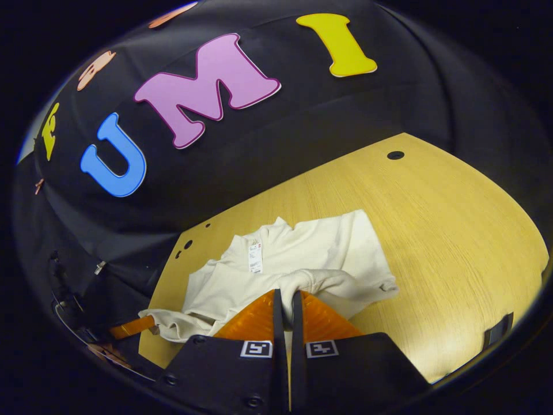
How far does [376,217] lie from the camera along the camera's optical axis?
1.092ft

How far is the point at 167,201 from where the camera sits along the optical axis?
2.084 ft

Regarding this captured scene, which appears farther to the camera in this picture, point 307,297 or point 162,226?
point 162,226

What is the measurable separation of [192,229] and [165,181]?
32.3 cm

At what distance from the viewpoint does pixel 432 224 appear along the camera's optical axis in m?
0.237

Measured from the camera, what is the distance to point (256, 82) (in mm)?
385

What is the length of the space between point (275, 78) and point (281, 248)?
1.660 feet

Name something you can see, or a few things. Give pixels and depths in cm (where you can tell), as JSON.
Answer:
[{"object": "table", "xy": [459, 242]}, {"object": "garment", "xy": [309, 259], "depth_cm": 33.7}]

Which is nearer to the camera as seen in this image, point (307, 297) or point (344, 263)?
point (307, 297)

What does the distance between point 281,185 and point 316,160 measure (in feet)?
0.523

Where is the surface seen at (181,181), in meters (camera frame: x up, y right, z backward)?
(0.106, -0.334, -0.582)

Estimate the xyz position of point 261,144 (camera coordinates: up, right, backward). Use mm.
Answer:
(220, -48, -535)

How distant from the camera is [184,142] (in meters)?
0.475

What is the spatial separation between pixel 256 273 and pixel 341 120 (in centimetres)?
55.4

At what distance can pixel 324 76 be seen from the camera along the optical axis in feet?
1.282

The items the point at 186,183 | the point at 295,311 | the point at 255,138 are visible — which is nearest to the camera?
the point at 295,311

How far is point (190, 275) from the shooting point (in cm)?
49.3

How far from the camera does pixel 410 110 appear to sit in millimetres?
454
